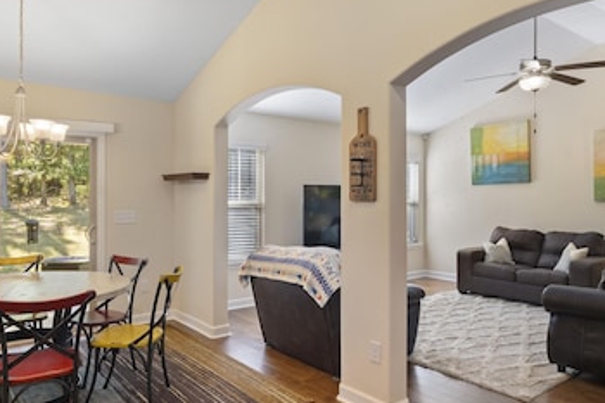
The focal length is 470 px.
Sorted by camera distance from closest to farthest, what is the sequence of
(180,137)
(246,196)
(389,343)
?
(389,343), (180,137), (246,196)

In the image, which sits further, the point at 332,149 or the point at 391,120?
the point at 332,149

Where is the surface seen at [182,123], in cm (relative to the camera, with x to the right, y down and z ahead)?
(-135, -87, 525)

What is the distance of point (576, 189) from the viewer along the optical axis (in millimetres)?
6673

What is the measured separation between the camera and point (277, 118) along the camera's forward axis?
21.6 ft

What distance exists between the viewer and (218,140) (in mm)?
4725

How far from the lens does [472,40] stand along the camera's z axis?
9.03 feet

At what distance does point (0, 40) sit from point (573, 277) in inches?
252

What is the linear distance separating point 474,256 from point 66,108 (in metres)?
5.47

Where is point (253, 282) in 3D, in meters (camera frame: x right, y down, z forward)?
(-0.47, 0.77, 4.40)

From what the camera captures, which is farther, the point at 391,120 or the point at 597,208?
the point at 597,208

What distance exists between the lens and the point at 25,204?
15.0ft

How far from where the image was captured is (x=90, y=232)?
4883 mm

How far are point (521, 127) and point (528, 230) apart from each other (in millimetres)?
1593

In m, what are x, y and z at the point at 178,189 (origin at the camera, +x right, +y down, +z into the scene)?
(-1.41, -0.14, 5.33)

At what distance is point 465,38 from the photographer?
269 cm

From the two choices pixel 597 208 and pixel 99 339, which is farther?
pixel 597 208

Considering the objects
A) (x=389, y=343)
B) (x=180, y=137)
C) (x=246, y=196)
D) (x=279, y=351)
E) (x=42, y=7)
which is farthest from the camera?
(x=246, y=196)

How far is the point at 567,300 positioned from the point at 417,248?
5008 mm

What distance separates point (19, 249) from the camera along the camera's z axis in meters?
4.58

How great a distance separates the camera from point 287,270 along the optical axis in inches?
155

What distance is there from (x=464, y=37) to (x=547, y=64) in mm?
2660

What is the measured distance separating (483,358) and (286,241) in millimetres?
3217
